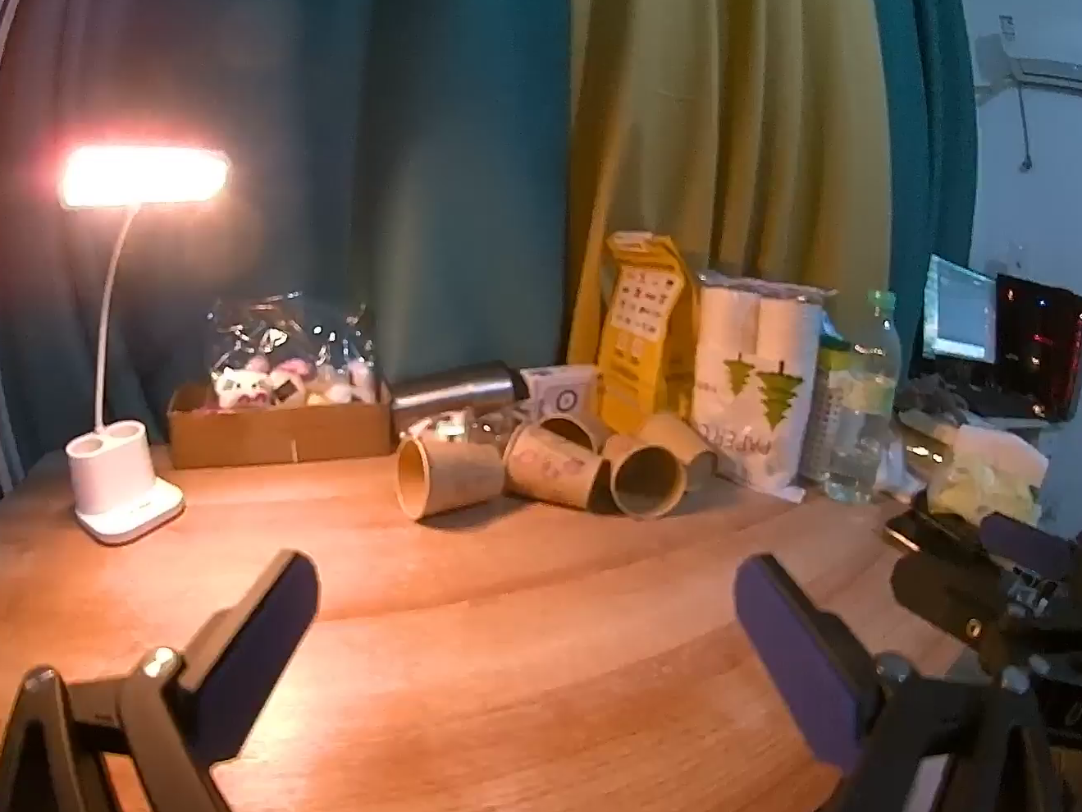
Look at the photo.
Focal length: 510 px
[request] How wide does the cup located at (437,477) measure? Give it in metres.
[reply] about 0.060 metres
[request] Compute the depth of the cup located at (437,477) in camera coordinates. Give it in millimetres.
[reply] about 420 millimetres
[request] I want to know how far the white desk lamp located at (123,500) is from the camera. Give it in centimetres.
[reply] about 35.2 centimetres
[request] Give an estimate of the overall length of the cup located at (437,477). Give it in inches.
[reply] about 4.0 inches
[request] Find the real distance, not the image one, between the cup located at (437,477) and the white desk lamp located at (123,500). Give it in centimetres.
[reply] about 30.2 centimetres
